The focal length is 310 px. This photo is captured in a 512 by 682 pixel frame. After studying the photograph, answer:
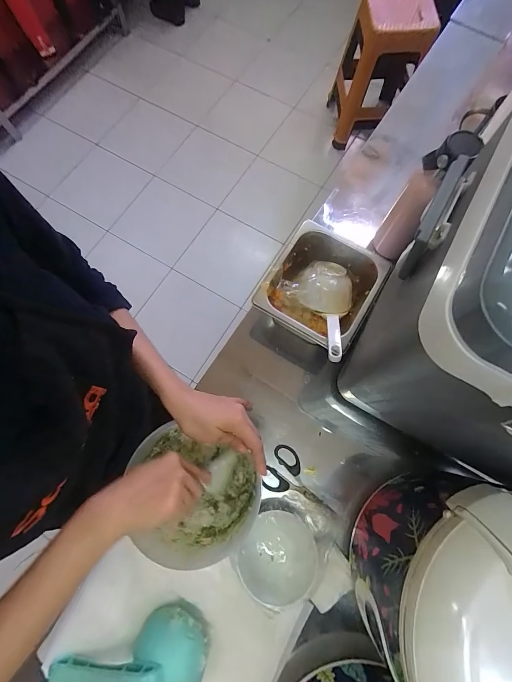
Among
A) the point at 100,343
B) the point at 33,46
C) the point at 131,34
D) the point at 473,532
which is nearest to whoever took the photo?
the point at 473,532

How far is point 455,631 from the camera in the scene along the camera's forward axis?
0.850ft

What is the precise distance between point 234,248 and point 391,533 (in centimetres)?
160.0

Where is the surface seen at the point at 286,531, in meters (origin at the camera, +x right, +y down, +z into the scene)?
(0.045, 0.281, 0.461)

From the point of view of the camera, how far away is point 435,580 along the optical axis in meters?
0.28

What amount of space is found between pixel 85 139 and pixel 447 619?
2.42 meters

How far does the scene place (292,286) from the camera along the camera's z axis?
0.47 m

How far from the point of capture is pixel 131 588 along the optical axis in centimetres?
45.1

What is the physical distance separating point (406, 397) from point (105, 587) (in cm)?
52.6

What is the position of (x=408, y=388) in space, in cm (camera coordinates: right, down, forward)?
(23.3, 7.2, 47.9)

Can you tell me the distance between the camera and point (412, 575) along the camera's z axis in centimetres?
29.5

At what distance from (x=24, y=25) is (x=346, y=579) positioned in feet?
9.18

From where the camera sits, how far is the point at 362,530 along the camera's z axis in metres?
0.43

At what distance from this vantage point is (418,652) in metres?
0.27

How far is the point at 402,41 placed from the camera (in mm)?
1285

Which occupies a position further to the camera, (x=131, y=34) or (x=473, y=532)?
(x=131, y=34)

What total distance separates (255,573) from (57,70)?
2.76m

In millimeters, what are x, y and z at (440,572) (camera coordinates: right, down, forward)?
(167, 209, 282)

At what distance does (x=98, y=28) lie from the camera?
1.96m

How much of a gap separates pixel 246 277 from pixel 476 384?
1.61 metres

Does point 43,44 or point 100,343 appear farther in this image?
point 43,44

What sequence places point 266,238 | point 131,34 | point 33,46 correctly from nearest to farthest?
1. point 266,238
2. point 33,46
3. point 131,34

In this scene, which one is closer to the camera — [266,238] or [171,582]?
[171,582]
